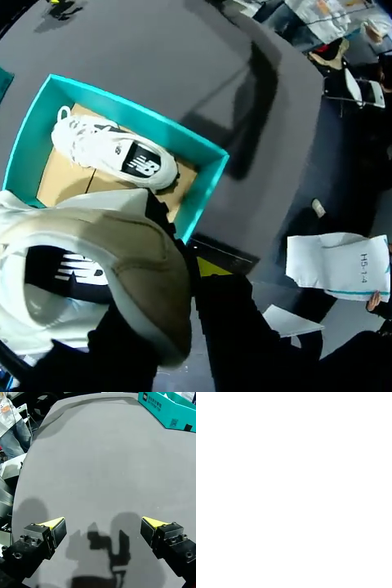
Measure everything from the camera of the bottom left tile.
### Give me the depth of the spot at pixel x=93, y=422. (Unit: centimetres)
38.8 cm.

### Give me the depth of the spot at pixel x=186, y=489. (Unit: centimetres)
23.0 cm.

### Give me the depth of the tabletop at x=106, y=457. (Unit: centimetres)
29.9 cm.

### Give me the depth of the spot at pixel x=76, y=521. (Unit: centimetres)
23.3 cm.

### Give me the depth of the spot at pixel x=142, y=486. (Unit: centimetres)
25.1 cm.

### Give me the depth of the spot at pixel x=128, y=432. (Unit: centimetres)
34.0 cm.

